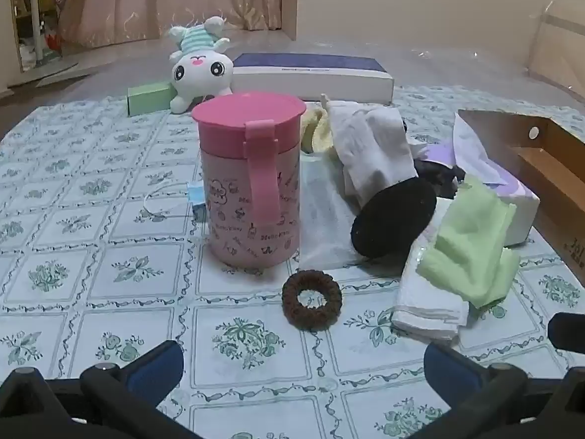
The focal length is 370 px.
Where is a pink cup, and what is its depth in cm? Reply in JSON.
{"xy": [249, 133], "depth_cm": 24.5}
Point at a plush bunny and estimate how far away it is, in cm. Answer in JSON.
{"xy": [202, 70], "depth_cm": 60.5}
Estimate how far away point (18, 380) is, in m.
0.069
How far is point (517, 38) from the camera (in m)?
1.405
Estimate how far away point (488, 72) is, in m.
1.156
